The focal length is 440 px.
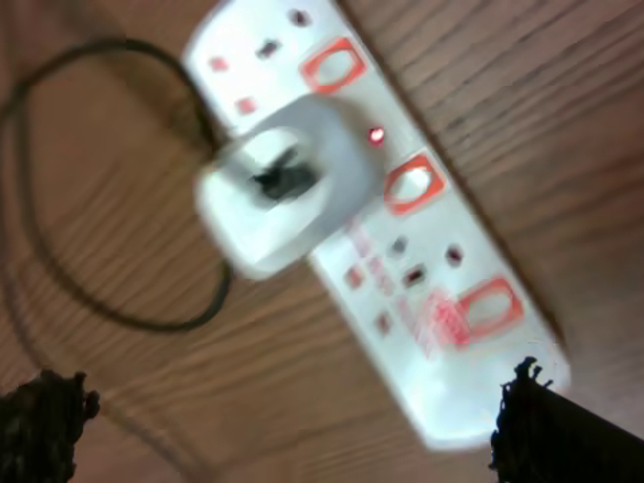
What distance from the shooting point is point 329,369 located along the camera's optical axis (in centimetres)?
23.0

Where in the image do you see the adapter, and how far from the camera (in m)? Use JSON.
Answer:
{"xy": [271, 188], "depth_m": 0.151}

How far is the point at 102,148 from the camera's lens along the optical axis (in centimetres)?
25.6

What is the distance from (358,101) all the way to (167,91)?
118 mm

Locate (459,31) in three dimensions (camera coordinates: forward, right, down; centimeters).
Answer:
(17.2, 5.3, -8.2)

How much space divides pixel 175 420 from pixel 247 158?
0.212 m

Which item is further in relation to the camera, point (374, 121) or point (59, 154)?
point (59, 154)

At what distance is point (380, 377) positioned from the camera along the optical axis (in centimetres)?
22.0

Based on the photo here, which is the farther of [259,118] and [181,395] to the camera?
[181,395]

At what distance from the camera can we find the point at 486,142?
0.177 m

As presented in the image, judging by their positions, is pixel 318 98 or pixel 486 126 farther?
pixel 486 126

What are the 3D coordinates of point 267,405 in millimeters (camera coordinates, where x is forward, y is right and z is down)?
(252, -32, 96)

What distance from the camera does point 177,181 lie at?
0.240 metres

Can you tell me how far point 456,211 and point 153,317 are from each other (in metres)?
0.198

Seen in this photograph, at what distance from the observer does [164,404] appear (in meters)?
0.286

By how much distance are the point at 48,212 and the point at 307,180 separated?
23.3 cm

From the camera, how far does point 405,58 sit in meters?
0.181

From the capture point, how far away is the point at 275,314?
9.26 inches
